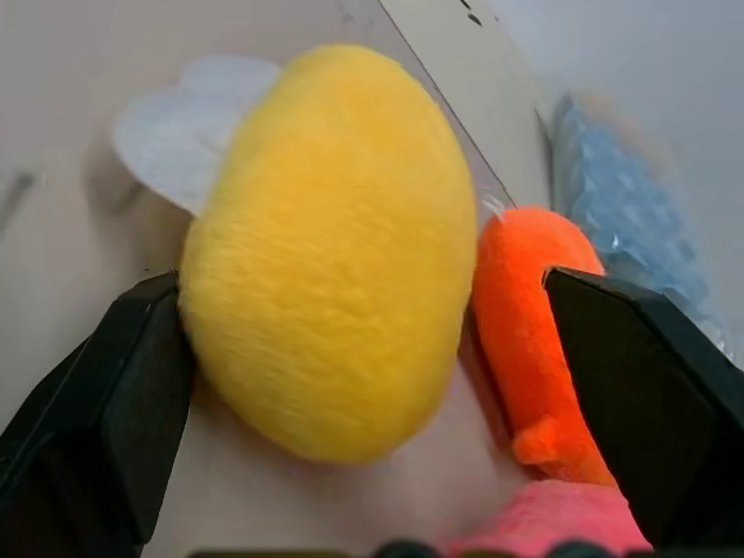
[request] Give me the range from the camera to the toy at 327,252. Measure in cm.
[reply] 8.2 cm.
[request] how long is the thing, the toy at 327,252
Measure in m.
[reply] 0.084 m.
